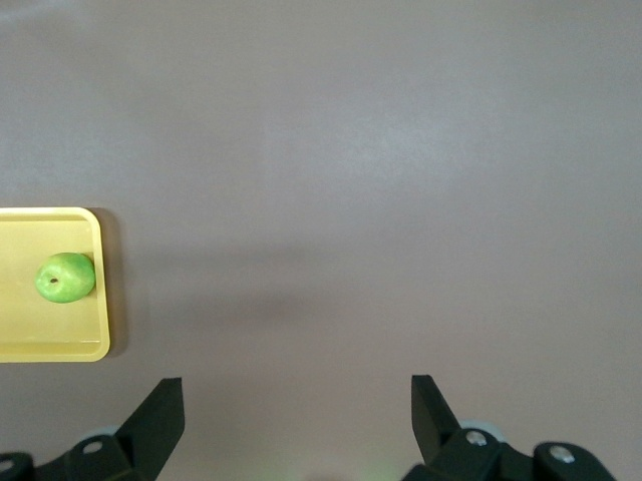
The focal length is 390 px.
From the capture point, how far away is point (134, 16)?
61.4 centimetres

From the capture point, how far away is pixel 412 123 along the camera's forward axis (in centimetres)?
62.5

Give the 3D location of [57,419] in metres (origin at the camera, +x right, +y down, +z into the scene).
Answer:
(-0.487, 0.326, 0.705)

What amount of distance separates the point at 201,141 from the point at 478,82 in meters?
0.46

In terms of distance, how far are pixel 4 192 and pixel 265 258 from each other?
18.01 inches

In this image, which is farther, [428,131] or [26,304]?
[26,304]

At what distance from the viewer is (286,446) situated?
2.304 feet

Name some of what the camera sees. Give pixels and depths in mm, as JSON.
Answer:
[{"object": "tray", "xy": [50, 346], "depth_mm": 678}, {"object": "apple", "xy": [66, 278], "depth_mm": 594}]

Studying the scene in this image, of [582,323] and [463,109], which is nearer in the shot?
[463,109]

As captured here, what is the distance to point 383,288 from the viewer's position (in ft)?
2.17

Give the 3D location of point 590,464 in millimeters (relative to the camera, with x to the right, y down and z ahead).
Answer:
(64, 53, 92)

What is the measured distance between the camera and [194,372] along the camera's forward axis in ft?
2.25

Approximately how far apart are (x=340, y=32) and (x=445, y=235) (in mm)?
369

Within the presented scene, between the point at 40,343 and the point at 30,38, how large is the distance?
0.51 metres

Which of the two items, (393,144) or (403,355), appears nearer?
(393,144)

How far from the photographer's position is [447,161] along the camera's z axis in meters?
0.63

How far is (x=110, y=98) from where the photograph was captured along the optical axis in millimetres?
630

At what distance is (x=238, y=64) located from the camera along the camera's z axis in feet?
2.03
